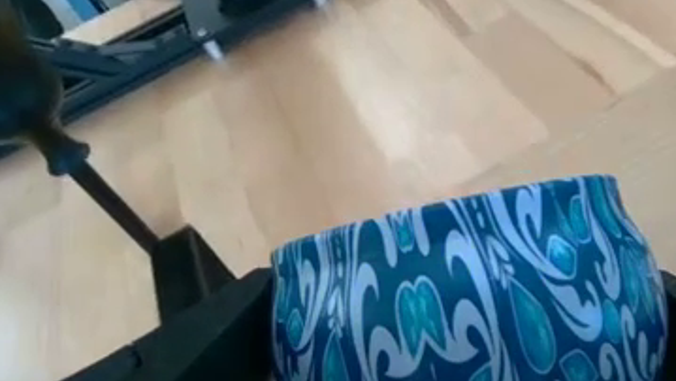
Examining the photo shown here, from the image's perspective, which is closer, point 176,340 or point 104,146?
point 176,340

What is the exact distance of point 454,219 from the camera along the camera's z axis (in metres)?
0.078

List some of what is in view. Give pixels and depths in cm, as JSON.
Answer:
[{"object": "blue-patterned candle pot", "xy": [466, 327], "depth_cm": 7.4}]

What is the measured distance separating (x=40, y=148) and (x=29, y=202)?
40.9cm

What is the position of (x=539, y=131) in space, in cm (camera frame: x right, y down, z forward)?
(12.4, -3.6, 36.4)

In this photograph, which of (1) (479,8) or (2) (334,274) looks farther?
(1) (479,8)

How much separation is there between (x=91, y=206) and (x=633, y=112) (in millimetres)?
422

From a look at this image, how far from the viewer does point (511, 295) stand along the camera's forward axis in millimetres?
74

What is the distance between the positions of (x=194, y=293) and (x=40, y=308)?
0.345 meters

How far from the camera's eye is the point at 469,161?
370 millimetres

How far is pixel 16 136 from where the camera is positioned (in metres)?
0.147

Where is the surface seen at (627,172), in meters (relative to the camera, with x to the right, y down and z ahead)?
(0.074, -0.005, 0.148)

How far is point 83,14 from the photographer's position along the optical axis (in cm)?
177.6

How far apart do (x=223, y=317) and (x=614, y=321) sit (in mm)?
52

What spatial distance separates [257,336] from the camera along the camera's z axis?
0.300 ft

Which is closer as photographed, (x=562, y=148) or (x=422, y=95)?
(x=562, y=148)

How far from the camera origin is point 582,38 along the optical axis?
40.3 centimetres

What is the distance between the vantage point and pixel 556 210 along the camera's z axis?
0.079 m
